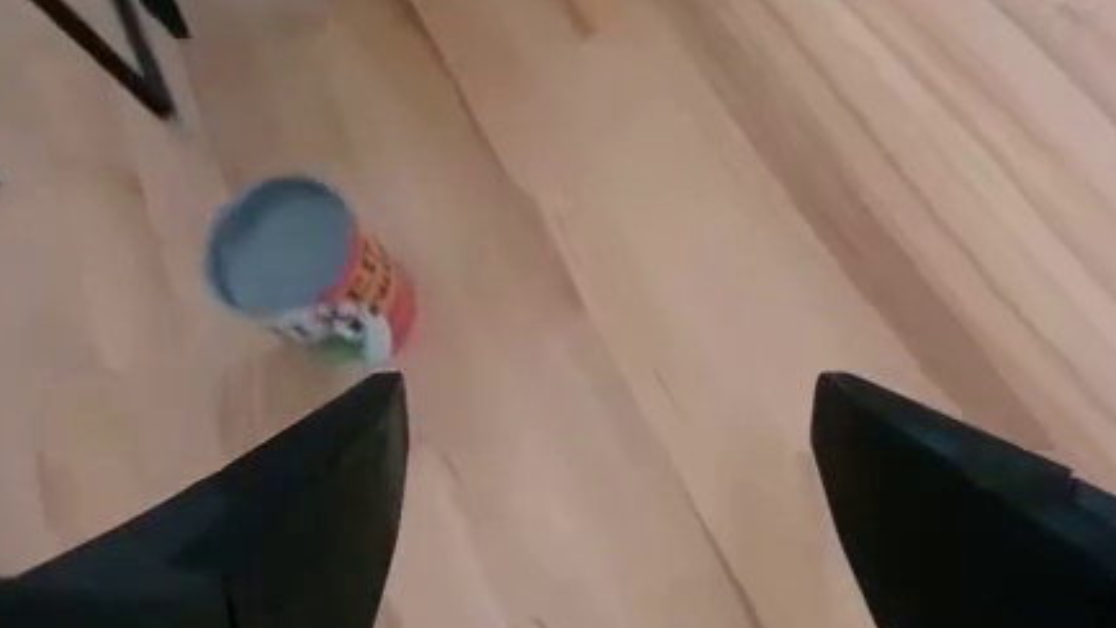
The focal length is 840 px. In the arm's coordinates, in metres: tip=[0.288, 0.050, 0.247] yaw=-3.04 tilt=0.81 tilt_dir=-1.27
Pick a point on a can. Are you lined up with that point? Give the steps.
Can: pixel (307, 276)
Where the gripper would land, going straight down: (700, 570)
Error right in the image ~ -0.145 m
Error up in the image ~ 0.105 m
Image right, in the arm's axes = (cos(yaw), sin(yaw)) = (cos(-3.04), sin(-3.04)) = (-0.995, -0.101)
Image up, in the arm's axes = (-sin(yaw), cos(yaw)) = (0.101, -0.995)
Move = error right * image right + error up * image up = -0.145 * (-0.995, -0.101) + 0.105 * (0.101, -0.995) = (0.155, -0.090) m
Goal = tip + move = (0.288, 0.050) + (0.155, -0.090) = (0.443, -0.040) m
Distance to move = sqrt(0.155**2 + (-0.090)**2) = 0.179 m
Lined up (within 0.02 m)? 0.179 >= 0.02, so no
